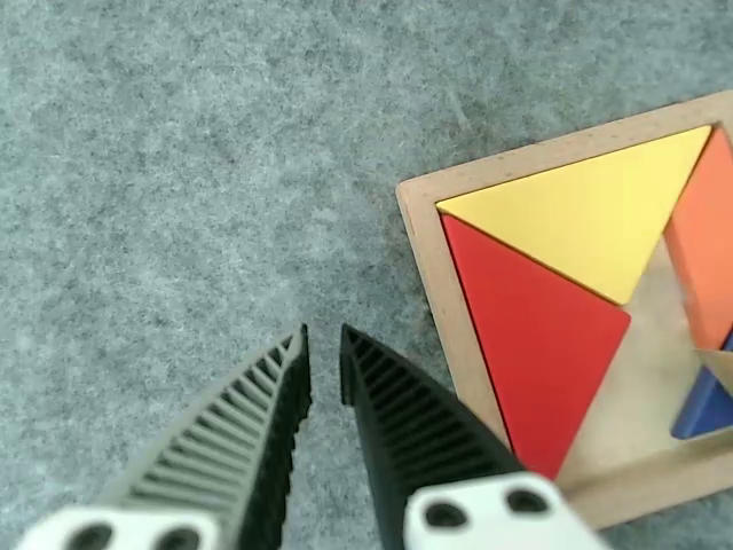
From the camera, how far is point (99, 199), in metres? 0.174 m
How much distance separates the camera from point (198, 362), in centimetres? 16.8 cm
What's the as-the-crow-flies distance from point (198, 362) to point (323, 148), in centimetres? 8.3 cm
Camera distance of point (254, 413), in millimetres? 96 mm
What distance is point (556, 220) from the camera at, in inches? 6.7 in
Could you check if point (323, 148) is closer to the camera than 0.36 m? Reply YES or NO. YES
